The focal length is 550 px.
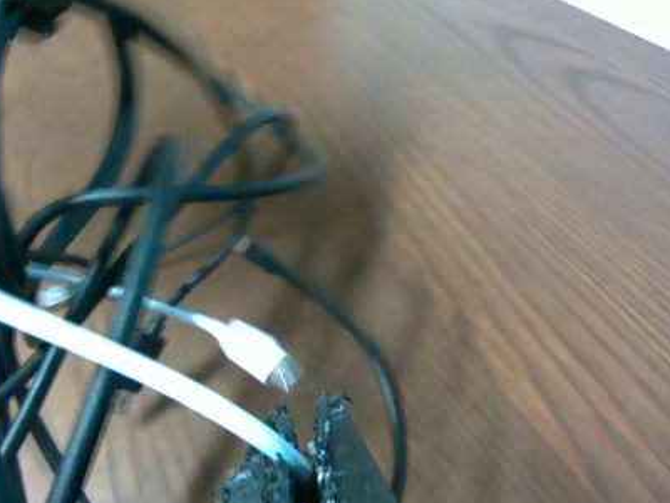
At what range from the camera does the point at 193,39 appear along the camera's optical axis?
1.661ft

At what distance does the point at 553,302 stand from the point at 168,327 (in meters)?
0.20

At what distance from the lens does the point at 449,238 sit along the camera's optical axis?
0.33 m

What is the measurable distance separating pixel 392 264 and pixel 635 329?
126mm

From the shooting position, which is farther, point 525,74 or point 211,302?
point 525,74

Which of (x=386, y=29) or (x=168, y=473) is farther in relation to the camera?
(x=386, y=29)

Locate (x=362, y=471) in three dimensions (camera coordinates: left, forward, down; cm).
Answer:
(-0.3, 7.0, 2.8)

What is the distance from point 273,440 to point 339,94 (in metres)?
0.38

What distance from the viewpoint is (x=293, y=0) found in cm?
56.4

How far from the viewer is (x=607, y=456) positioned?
23.7 centimetres

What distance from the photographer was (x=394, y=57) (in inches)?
18.89

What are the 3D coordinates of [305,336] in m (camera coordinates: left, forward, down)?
(0.015, 0.277, 0.043)

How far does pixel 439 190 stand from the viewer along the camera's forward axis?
0.36m

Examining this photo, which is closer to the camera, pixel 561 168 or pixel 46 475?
pixel 46 475

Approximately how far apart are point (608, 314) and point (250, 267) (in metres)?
0.19

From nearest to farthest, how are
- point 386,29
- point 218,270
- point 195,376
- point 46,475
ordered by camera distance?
point 46,475 < point 195,376 < point 218,270 < point 386,29

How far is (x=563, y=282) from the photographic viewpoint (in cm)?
30.4

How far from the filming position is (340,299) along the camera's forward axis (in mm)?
294

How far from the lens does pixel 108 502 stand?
21.7 centimetres

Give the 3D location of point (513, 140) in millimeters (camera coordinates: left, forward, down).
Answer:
(-125, 395, -78)

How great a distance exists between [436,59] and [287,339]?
0.31m

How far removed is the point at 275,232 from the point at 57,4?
0.19 meters

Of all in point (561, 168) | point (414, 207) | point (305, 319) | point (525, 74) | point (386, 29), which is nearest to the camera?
point (305, 319)
